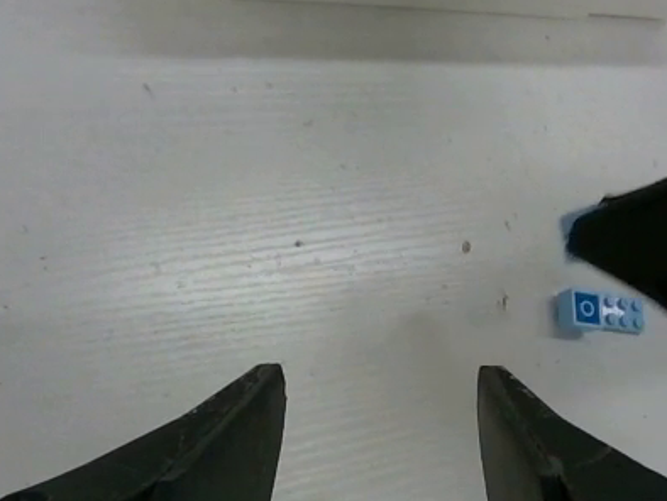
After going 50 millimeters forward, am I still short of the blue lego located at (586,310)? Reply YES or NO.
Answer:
YES
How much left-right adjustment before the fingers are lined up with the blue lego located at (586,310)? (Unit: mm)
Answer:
right 78 millimeters
